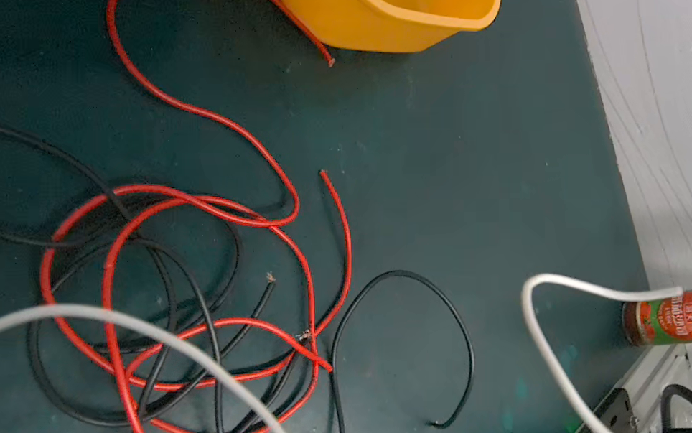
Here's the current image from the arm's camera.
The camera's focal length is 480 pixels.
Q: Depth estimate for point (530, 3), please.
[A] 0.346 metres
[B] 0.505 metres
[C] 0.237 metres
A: [B]
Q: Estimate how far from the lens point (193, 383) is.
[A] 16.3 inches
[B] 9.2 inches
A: [B]
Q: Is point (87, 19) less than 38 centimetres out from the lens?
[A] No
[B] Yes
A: [B]
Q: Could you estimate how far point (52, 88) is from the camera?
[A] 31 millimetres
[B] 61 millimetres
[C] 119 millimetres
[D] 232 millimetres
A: [D]
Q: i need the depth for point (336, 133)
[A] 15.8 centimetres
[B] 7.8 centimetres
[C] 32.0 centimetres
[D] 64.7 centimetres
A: [C]
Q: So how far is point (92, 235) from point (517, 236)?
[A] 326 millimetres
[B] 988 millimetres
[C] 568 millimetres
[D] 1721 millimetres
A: [A]
